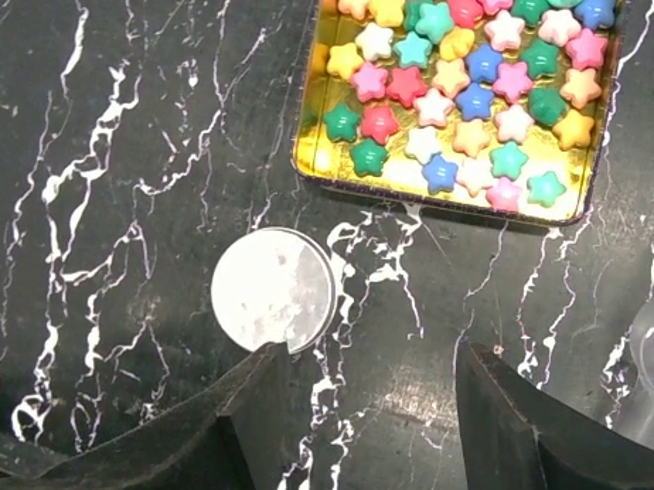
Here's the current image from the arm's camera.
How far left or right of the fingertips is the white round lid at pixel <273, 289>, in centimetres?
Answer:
Around 6.4 cm left.
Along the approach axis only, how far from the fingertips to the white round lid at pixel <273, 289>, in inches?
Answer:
The white round lid at pixel <273, 289>: 6.7 in.
